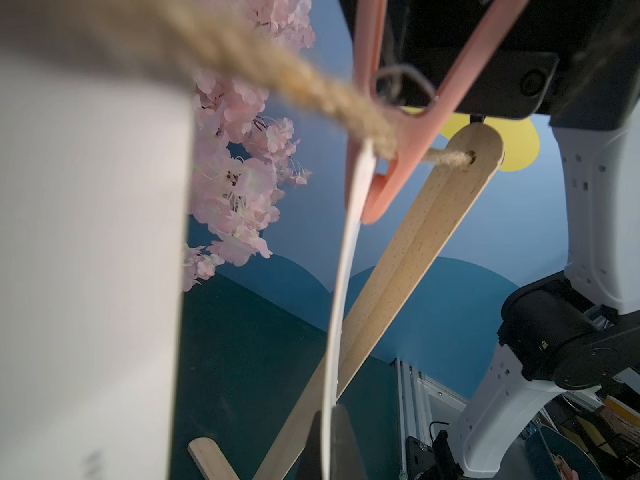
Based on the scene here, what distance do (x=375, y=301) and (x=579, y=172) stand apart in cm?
20.1

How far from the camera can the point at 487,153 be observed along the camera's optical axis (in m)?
0.131

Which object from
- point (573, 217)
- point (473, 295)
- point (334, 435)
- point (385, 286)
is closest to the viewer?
point (334, 435)

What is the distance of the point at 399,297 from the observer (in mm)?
167

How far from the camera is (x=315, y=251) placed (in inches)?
25.80

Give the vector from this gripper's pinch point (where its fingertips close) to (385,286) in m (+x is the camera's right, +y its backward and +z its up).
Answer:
(0.038, -0.077, 0.027)

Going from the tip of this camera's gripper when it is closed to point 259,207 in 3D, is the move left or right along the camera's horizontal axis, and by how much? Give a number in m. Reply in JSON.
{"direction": "left", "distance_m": 0.069}

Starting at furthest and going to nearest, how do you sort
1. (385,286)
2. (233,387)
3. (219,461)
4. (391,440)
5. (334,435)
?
(391,440)
(233,387)
(219,461)
(385,286)
(334,435)

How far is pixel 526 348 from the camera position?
0.288 meters

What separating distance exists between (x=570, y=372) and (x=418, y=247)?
0.784ft

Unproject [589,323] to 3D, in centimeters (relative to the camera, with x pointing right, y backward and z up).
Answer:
(27.1, -25.5, -7.9)

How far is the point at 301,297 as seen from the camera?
2.221 feet

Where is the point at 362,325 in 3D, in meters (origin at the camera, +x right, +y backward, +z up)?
(0.030, -0.183, -0.057)

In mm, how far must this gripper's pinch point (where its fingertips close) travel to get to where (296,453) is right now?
218

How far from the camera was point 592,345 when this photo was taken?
23.6 cm

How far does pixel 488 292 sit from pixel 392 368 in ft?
0.988

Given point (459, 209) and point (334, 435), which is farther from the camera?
point (459, 209)

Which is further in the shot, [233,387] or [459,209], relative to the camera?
[233,387]

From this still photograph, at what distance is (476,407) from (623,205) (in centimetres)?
29.1

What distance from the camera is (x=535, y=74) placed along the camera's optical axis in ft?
0.299

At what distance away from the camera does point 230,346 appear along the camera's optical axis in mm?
515

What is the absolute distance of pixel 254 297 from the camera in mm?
655

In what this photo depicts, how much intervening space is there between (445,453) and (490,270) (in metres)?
0.378

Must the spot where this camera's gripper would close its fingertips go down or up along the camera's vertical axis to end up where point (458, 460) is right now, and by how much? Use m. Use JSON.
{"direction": "down", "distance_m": 0.247}

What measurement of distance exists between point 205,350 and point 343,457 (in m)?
0.489

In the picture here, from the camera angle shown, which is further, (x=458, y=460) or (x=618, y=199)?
(x=458, y=460)

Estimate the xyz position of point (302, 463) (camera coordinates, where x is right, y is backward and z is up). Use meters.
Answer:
(-0.004, -0.065, -0.053)
